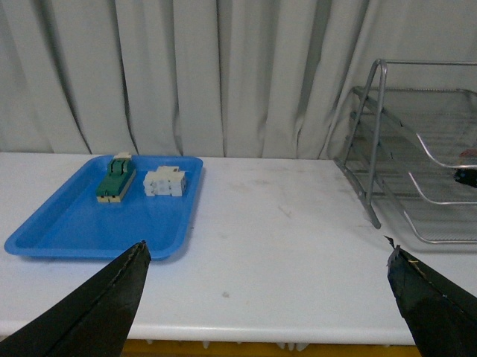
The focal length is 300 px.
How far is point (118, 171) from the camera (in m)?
0.62
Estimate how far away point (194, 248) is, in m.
0.47
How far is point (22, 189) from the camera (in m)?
0.62
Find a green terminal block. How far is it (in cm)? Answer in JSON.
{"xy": [116, 181], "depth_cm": 59.4}
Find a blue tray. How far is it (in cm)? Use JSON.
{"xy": [66, 223], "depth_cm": 52.3}
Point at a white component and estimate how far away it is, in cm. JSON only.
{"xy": [165, 181], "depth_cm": 58.1}
